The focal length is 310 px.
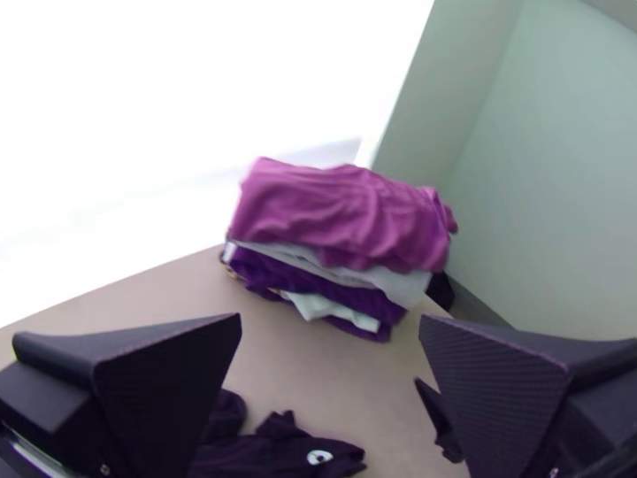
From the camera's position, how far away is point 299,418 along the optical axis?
367 millimetres

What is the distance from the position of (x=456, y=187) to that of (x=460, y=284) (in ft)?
2.174

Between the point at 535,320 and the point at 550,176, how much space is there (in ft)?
2.919

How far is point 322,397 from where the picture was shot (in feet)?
1.311

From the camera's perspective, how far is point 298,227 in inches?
16.16

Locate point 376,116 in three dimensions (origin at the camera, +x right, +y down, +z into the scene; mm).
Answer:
(177, -381, 882)

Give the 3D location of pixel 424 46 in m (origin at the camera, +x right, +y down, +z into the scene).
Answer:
(0.325, -0.607, 0.778)

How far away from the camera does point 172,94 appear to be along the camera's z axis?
43.5 centimetres

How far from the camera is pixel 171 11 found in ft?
1.076

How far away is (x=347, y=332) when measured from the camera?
50.4cm

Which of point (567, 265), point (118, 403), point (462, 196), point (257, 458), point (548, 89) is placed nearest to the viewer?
point (118, 403)

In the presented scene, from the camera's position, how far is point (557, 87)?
1.045 m

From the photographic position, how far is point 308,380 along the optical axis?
0.420 m

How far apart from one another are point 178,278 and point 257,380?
0.234 meters

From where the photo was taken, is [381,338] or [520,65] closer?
[381,338]

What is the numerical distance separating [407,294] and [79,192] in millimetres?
569

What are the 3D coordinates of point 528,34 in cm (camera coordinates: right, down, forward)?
(109.4, -109.6, 104.5)

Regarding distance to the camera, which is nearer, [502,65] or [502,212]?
[502,65]

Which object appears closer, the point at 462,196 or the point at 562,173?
the point at 562,173

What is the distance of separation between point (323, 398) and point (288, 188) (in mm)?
306

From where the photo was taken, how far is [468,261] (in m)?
1.778

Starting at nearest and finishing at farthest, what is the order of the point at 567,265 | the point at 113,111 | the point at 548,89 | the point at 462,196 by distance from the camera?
1. the point at 113,111
2. the point at 548,89
3. the point at 567,265
4. the point at 462,196

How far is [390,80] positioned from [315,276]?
673 mm
